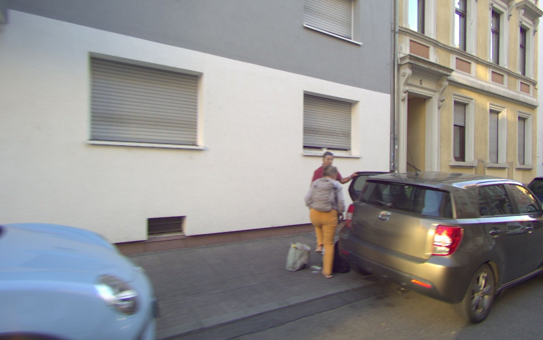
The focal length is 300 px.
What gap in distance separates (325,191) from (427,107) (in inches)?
276

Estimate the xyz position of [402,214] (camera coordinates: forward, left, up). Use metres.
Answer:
(3.29, -1.46, -0.47)

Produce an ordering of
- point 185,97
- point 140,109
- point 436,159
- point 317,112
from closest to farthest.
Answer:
point 140,109
point 185,97
point 317,112
point 436,159

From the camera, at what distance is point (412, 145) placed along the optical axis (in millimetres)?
9841

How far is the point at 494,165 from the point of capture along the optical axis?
11416mm

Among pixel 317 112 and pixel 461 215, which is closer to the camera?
pixel 461 215

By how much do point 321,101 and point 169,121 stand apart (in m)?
3.65

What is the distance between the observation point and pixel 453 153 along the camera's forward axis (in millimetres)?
10921

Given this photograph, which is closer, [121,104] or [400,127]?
[121,104]

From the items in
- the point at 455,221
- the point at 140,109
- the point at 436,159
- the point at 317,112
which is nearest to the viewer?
the point at 455,221

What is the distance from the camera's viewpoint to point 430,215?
10.2 feet

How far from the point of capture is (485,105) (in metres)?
11.0

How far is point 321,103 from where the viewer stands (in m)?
7.29

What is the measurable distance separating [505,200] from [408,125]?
6746mm

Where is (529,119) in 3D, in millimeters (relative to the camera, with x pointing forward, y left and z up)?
(13254, -11774, 2199)

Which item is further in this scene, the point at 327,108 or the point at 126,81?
the point at 327,108

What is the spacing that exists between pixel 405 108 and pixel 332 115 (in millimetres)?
2711

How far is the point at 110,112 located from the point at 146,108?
0.57m

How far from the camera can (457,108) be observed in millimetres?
10439

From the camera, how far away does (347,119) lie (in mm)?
7731

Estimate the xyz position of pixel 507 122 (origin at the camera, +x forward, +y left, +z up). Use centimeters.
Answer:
(1204, -972, 188)

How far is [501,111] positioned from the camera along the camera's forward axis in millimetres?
11742

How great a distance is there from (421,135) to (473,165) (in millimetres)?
2904
